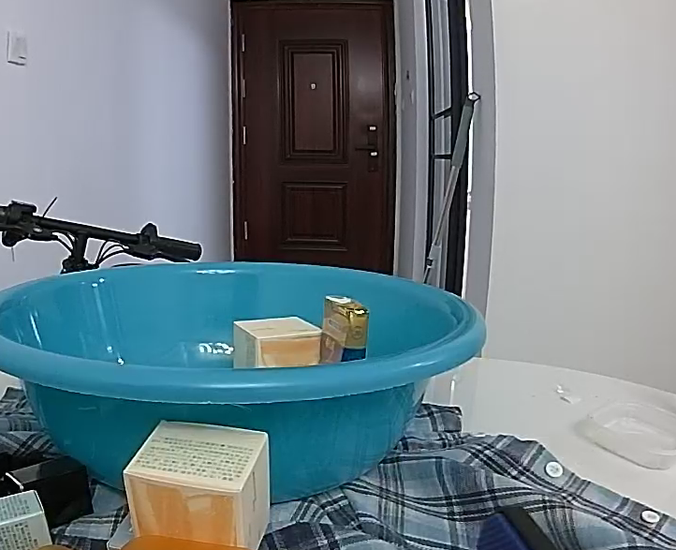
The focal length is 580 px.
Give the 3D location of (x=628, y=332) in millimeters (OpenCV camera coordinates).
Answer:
(915, 149, 1628)

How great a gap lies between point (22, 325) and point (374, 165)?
13.004 ft

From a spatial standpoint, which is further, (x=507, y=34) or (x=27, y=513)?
(x=507, y=34)

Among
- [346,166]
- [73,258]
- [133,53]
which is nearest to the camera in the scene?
[73,258]

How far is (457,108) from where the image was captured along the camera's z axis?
2.486 m

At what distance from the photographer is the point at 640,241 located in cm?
157.3

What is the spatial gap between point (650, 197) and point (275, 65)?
315.8 centimetres

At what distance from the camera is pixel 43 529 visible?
8.83 inches

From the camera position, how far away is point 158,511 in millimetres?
207

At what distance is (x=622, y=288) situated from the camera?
160.3 cm

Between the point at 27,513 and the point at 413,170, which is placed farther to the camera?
the point at 413,170

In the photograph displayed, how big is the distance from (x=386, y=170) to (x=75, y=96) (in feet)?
9.270

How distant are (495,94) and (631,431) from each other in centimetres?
127.5

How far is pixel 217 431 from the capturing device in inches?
9.40

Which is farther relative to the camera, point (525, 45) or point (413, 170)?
point (413, 170)

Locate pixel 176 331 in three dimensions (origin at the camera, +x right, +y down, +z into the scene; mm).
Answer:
(-146, 50, 505)

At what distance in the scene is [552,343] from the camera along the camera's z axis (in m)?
1.644

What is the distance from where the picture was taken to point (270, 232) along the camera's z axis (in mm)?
4322

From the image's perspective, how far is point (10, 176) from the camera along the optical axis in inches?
51.23

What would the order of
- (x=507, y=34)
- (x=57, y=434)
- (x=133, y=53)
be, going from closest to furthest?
(x=57, y=434), (x=507, y=34), (x=133, y=53)

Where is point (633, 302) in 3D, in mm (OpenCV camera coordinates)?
(917, 57, 1609)

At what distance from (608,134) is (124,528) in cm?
165.1

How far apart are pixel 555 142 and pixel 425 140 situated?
1.798m
